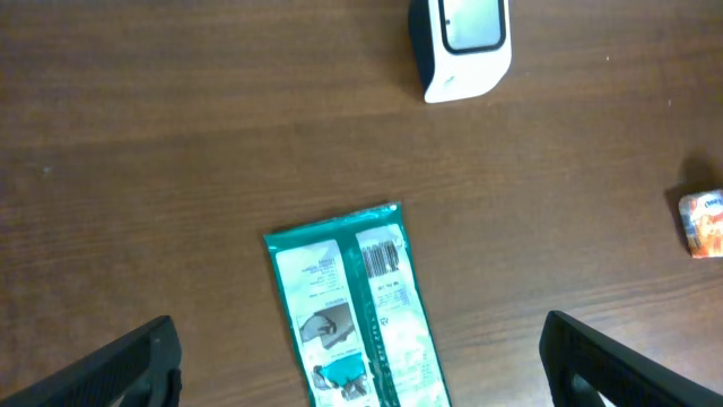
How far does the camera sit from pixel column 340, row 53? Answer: roughly 16.2 inches
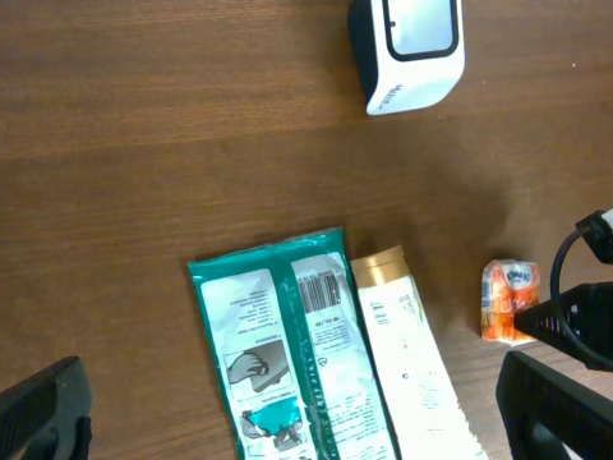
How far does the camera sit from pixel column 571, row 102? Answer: roughly 19.3 inches
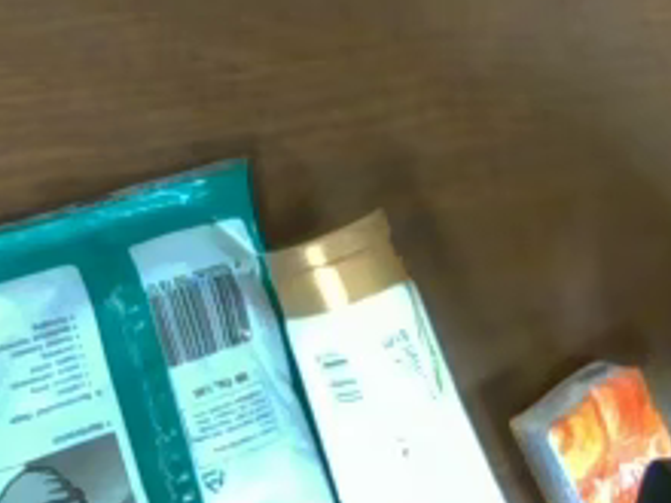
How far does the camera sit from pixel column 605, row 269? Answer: roughly 18.0 inches
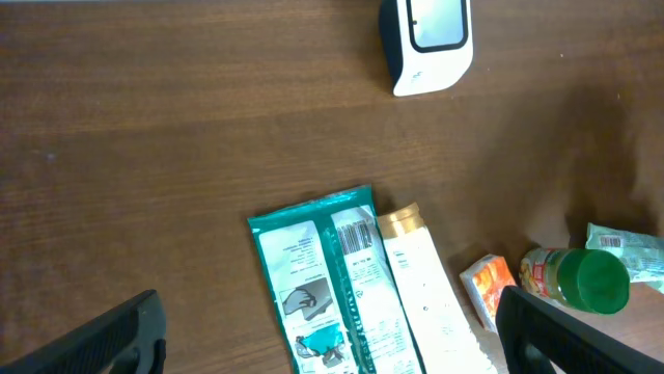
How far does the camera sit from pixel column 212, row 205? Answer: roughly 14.3 inches
